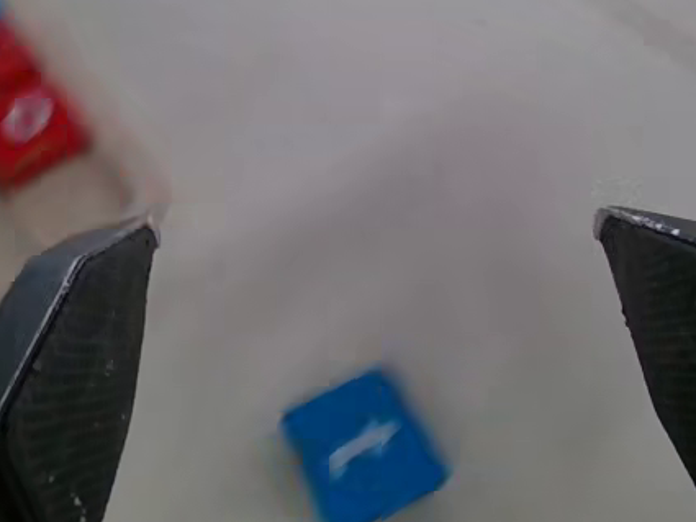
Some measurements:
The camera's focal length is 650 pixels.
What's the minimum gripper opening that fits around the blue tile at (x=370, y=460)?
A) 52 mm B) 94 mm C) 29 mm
C
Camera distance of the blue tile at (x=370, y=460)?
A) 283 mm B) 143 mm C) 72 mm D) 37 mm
B
